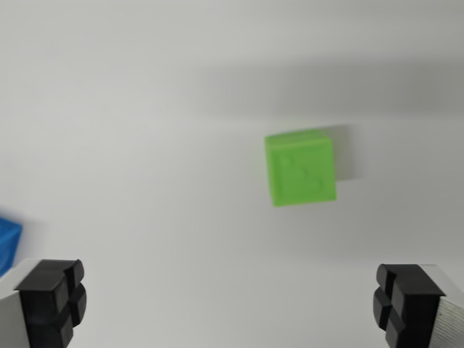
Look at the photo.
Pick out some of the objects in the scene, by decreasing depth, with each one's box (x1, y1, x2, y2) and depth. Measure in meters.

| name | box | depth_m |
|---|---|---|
| blue cube | [0, 218, 22, 277] | 0.368 |
| green cube | [265, 130, 336, 206] | 0.310 |

